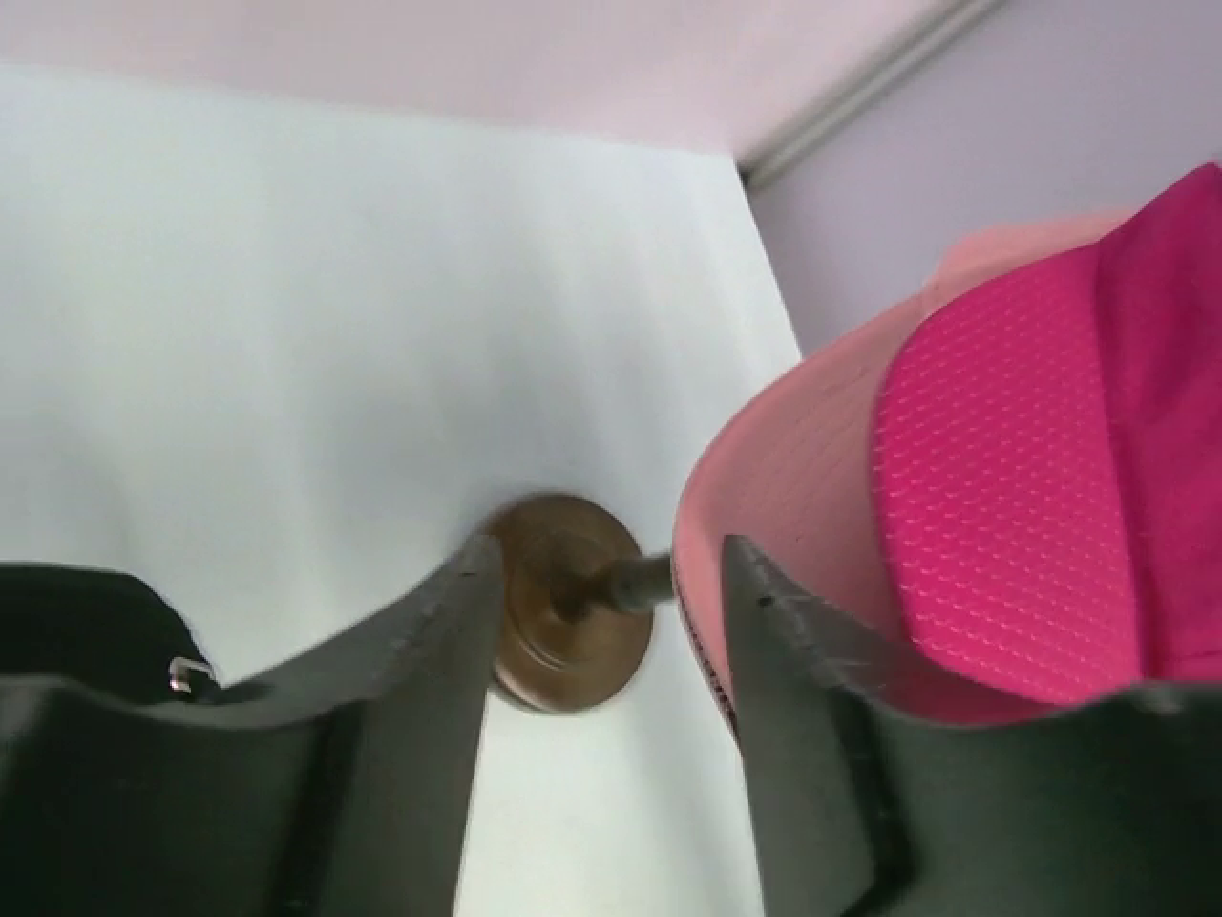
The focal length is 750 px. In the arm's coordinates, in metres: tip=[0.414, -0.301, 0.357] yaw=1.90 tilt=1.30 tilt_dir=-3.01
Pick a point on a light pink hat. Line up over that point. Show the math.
Light pink hat: pixel (802, 488)
Where the gripper would land: (261, 674)
Offset right in the picture ≈ 0.042 m
Offset up in the picture ≈ 0.017 m
Picture right, in the arm's axes = (cos(yaw), sin(yaw)) = (cos(1.90), sin(1.90)) = (-0.323, 0.946)
Picture up, in the arm's axes = (-sin(yaw), cos(yaw)) = (-0.946, -0.323)
Move = offset right * picture right + offset up * picture up = 0.042 * (-0.323, 0.946) + 0.017 * (-0.946, -0.323) = (-0.030, 0.034) m
New position = tip + move = (0.414, -0.301) + (-0.030, 0.034) = (0.384, -0.267) m
Distance to move = sqrt((-0.030)^2 + 0.034^2) = 0.045 m
Lined up to begin with (within 0.02 m)? 0.045 >= 0.02, so no
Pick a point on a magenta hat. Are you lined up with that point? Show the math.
Magenta hat: pixel (1041, 497)
Where the gripper would land: (261, 674)
Offset right in the picture ≈ 0.073 m
Offset up in the picture ≈ 0.011 m
Picture right, in the arm's axes = (cos(yaw), sin(yaw)) = (cos(1.90), sin(1.90)) = (-0.323, 0.946)
Picture up, in the arm's axes = (-sin(yaw), cos(yaw)) = (-0.946, -0.323)
Move = offset right * picture right + offset up * picture up = 0.073 * (-0.323, 0.946) + 0.011 * (-0.946, -0.323) = (-0.034, 0.066) m
New position = tip + move = (0.414, -0.301) + (-0.034, 0.066) = (0.380, -0.235) m
Distance to move = sqrt((-0.034)^2 + 0.066^2) = 0.074 m
Lined up (within 0.02 m)? 0.074 >= 0.02, so no
